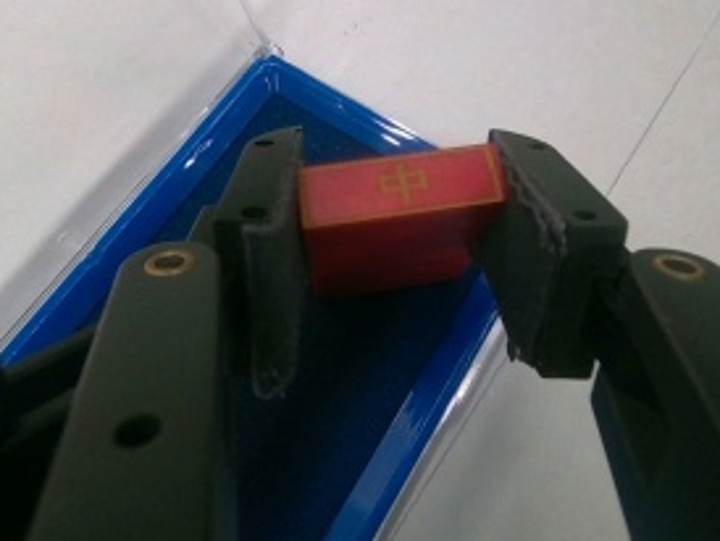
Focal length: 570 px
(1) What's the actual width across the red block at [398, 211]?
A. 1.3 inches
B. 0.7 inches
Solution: A. 1.3 inches
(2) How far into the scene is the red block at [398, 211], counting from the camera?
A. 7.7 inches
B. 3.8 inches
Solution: B. 3.8 inches
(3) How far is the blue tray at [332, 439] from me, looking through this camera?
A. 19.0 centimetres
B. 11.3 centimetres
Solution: B. 11.3 centimetres
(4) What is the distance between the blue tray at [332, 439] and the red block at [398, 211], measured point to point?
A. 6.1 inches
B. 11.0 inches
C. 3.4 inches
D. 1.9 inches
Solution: D. 1.9 inches
